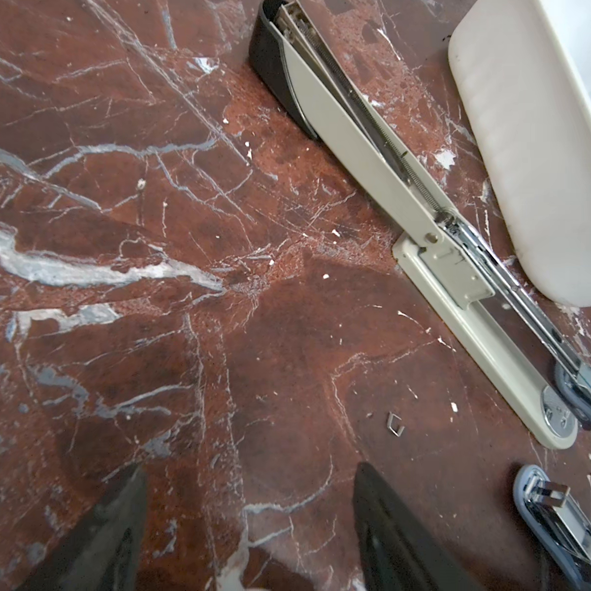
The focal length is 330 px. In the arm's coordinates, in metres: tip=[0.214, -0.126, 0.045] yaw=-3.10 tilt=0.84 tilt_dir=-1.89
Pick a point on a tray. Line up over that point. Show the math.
Tray: pixel (575, 153)
Going straight down, the gripper lands at: (208, 464)
Error right in the image ≈ 0.193 m
Error up in the image ≈ 0.146 m
Image right, in the arm's axes = (cos(yaw), sin(yaw)) = (cos(-3.10), sin(-3.10)) = (-0.999, -0.042)
Image up, in the arm's axes = (-sin(yaw), cos(yaw)) = (0.042, -0.999)
Move = error right × image right + error up × image up = 0.193 × (-0.999, -0.042) + 0.146 × (0.042, -0.999) = (-0.187, -0.154) m
New position = tip + move = (0.214, -0.126) + (-0.187, -0.154) = (0.027, -0.280) m
Distance to move = √((-0.187)² + (-0.154)²) = 0.242 m
Already lined up (within 0.02 m)? 0.242 ≥ 0.02, so no
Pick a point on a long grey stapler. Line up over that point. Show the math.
Long grey stapler: pixel (381, 169)
Going straight down, the gripper lands at: (208, 464)
Error right in the image ≈ 0.081 m
Error up in the image ≈ 0.129 m
Image right, in the arm's axes = (cos(yaw), sin(yaw)) = (cos(-3.10), sin(-3.10)) = (-0.999, -0.042)
Image up, in the arm's axes = (-sin(yaw), cos(yaw)) = (0.042, -0.999)
Move = error right × image right + error up × image up = 0.081 × (-0.999, -0.042) + 0.129 × (0.042, -0.999) = (-0.076, -0.132) m
New position = tip + move = (0.214, -0.126) + (-0.076, -0.132) = (0.138, -0.258) m
Distance to move = √((-0.076)² + (-0.132)²) = 0.152 m
Already lined up (within 0.02 m)? 0.152 ≥ 0.02, so no
